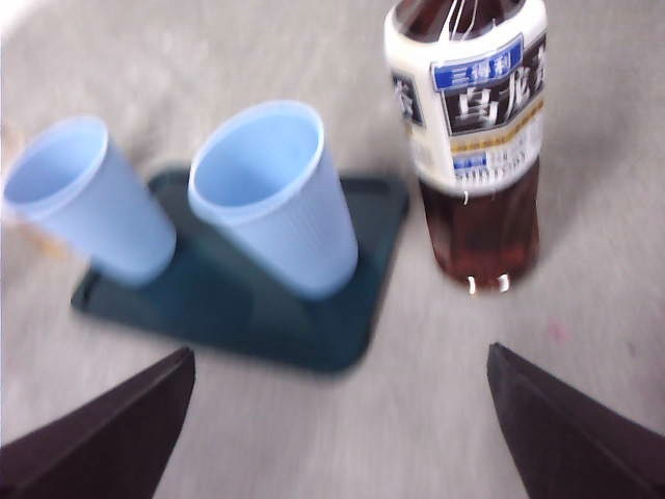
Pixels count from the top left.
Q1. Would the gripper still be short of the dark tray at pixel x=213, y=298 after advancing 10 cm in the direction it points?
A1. Yes

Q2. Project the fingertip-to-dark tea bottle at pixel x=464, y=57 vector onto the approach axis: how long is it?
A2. 8 cm

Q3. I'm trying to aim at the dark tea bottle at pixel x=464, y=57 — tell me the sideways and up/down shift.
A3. 4 cm right and 7 cm up

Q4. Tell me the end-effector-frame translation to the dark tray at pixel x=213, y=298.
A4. 10 cm left, 9 cm down and 22 cm forward

